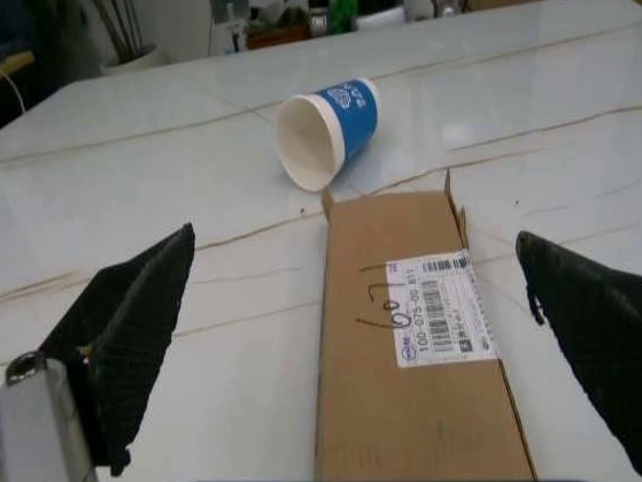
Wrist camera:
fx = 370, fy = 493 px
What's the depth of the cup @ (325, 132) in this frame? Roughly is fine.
Around 40 cm.
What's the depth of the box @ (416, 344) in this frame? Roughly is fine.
Around 21 cm.
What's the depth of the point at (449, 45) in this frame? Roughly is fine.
Around 63 cm.
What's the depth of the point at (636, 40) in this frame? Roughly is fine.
Around 51 cm.
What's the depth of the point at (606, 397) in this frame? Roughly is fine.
Around 8 cm.
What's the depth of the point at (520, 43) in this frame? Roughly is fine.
Around 58 cm.
